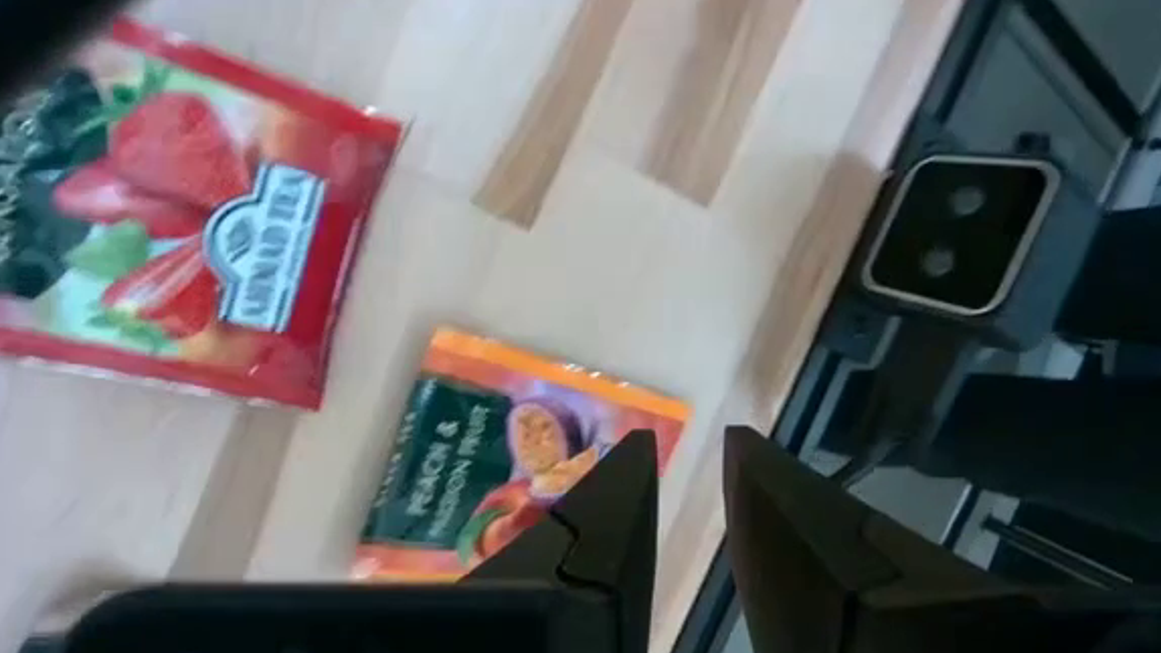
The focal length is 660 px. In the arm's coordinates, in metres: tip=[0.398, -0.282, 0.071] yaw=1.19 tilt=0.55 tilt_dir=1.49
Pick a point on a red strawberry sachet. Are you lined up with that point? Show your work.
Red strawberry sachet: at (189, 174)
Where the gripper would land: (543, 378)
Gap right in the image ~ -0.070 m
Gap up in the image ~ 0.048 m
Image right, in the arm's axes = (cos(yaw), sin(yaw)) = (cos(1.19), sin(1.19)) = (0.372, 0.928)
Image up, in the arm's axes = (-sin(yaw), cos(yaw)) = (-0.928, 0.372)
Move = gap right * image right + gap up * image up = -0.070 * (0.372, 0.928) + 0.048 * (-0.928, 0.372) = (-0.071, -0.047) m
Target = tip + move = (0.398, -0.282) + (-0.071, -0.047) = (0.327, -0.329) m
Distance to move = sqrt((-0.071)**2 + (-0.047)**2) = 0.085 m
Lined up (within 0.02 m)? 0.085 >= 0.02, so no
